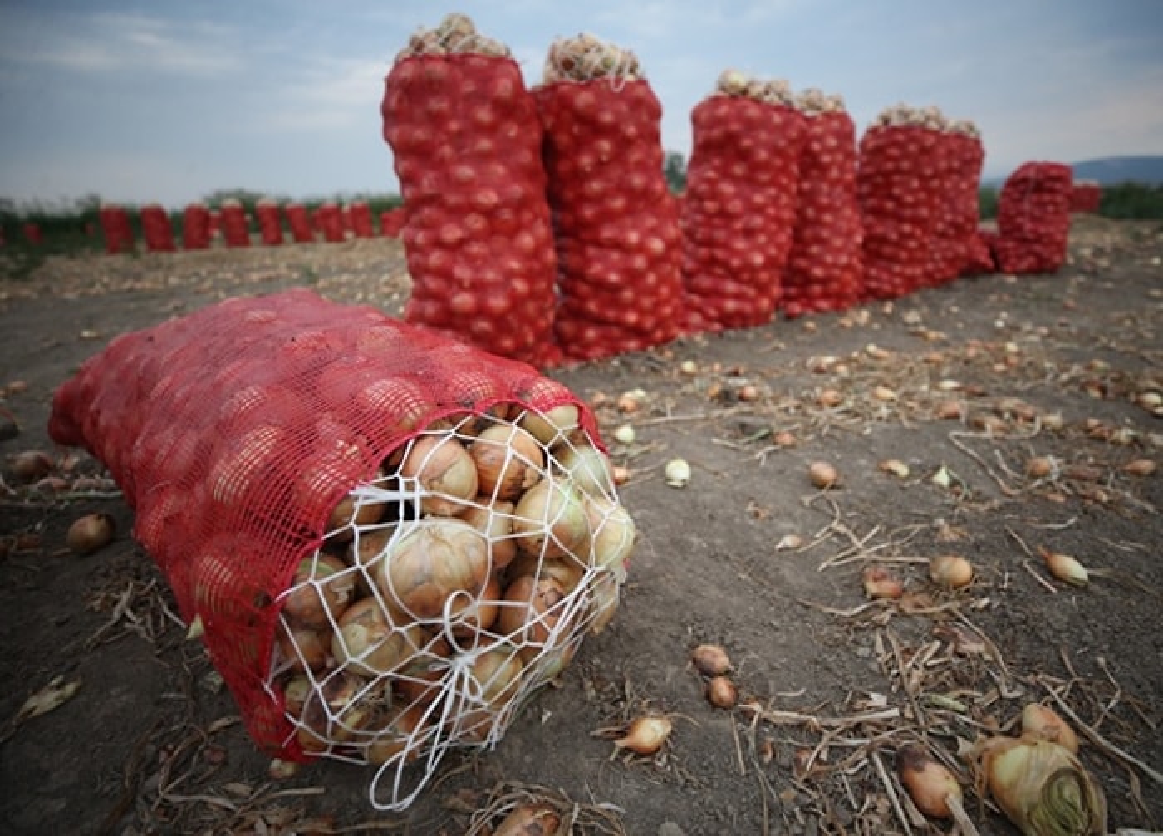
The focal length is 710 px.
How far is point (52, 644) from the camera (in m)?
0.79
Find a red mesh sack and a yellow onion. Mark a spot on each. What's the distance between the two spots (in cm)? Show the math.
Red mesh sack: pixel (358, 519), depth ≈ 55.4 cm
Yellow onion: pixel (434, 565), depth ≈ 53.5 cm
Gap across the image ≈ 7.2 cm
Depth gap = 55.4 − 53.5 = 1.9 cm
Total distance = √(gap across the image² + depth gap²) = √(7.2² + 1.9²) = 7.4 cm
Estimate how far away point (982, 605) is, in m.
0.79
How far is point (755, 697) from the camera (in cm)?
68.9
